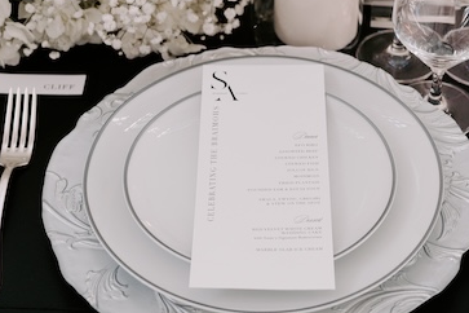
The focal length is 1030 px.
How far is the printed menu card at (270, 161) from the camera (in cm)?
90.1
